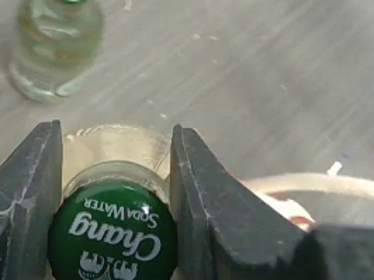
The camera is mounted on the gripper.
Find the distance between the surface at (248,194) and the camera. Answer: about 0.100 m
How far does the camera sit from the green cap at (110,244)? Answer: about 0.108 m
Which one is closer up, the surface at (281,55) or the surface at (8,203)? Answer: the surface at (8,203)
